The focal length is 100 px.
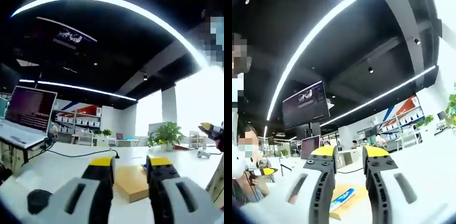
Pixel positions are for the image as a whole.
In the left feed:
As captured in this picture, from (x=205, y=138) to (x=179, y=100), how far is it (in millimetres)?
2130

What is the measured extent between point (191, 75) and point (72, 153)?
11.457ft

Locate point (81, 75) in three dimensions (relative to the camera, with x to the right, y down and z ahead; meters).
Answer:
(-1.265, -1.464, 3.700)

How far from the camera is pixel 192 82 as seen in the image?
2161 mm

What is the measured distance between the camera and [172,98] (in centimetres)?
288.4

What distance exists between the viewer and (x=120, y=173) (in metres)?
0.322

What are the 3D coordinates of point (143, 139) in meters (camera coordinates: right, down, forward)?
(0.905, 0.825, 2.715)

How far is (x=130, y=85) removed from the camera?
4.128 metres

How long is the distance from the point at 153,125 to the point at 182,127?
1.091m

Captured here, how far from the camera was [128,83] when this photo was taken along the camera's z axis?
3.949 metres

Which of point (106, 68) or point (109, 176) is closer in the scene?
point (109, 176)

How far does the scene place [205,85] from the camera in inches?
67.31

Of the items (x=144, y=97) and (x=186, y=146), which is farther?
(x=144, y=97)

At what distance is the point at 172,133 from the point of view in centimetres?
102.3

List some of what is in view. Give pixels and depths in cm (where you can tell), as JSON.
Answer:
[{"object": "cable", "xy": [84, 154]}, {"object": "small board", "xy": [135, 183], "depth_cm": 23.8}, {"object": "potted plant", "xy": [165, 137], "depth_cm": 103.0}, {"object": "laptop", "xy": [25, 116]}, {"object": "white table", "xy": [60, 163], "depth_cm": 38.1}]

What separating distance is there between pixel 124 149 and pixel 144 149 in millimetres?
269

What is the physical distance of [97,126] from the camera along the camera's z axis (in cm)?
521.3

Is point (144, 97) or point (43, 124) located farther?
point (144, 97)
